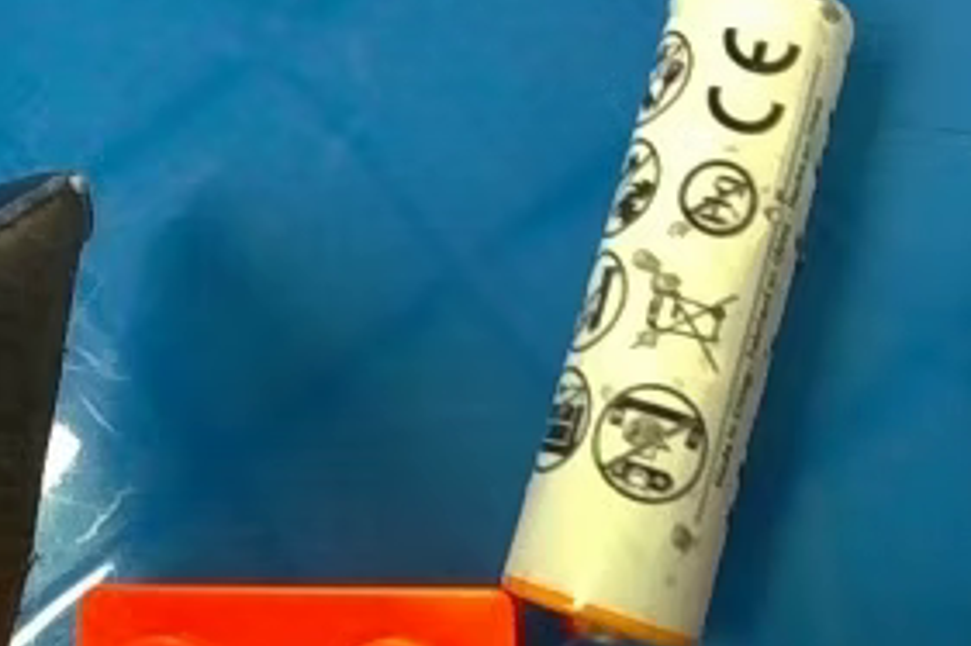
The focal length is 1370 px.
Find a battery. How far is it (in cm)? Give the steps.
Location: (682, 305)
Edges: (589, 278), (779, 326)
Size in pixels = sqrt((779 - 589)^2 + (326 - 278)^2) = 196 px
Physical size ≈ 1.4 cm
Depth = focal length * physical size / size in pixels = 1370 * 1.4 / 196 = 9.8 cm
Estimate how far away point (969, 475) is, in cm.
10.1
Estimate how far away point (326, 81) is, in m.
0.119
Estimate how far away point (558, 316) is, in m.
0.110
